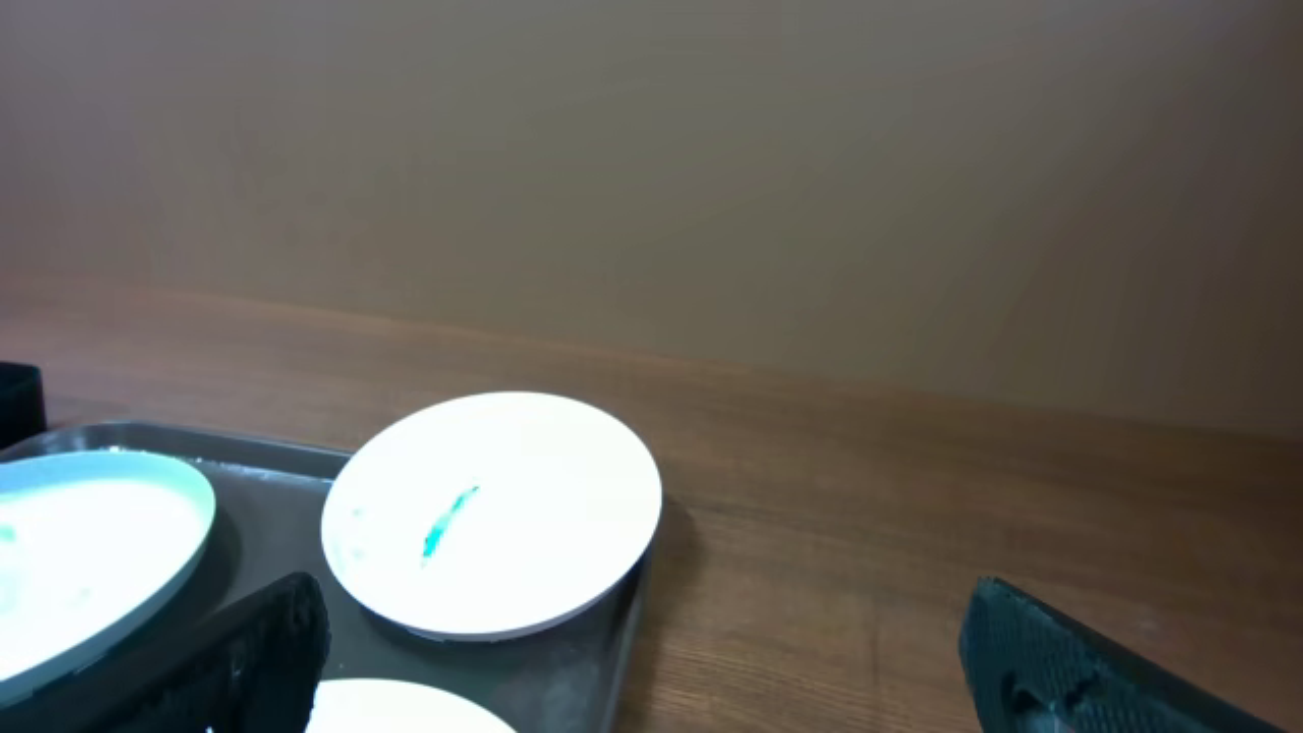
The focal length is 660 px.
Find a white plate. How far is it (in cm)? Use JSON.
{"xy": [518, 457], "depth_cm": 41.8}
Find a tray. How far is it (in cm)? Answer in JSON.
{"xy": [544, 679], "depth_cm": 29.7}
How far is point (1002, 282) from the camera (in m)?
0.551
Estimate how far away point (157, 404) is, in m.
0.491
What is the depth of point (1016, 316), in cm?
56.0
